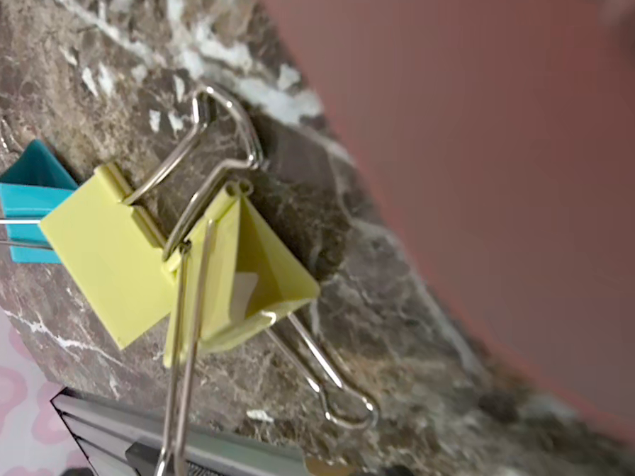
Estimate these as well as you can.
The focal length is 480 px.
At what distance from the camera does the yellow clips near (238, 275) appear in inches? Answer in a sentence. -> The depth at the yellow clips near (238, 275) is 4.2 inches.
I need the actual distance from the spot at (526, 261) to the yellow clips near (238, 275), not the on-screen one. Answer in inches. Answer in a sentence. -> The yellow clips near (238, 275) lie at a distance from the spot at (526, 261) of about 2.2 inches.
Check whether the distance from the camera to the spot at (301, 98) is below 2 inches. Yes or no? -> no
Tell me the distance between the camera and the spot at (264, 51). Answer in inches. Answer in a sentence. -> Seen from the camera, the spot at (264, 51) lies at a depth of 3.7 inches.
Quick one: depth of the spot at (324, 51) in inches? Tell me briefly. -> The spot at (324, 51) is at a depth of 3.4 inches.
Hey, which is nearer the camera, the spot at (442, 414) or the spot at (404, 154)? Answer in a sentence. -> Weighing the spot at (442, 414) against the spot at (404, 154) for camera distance, the nearer is the spot at (404, 154).
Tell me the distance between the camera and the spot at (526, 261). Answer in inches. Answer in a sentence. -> The distance between the camera and the spot at (526, 261) comes out to 3.4 inches.
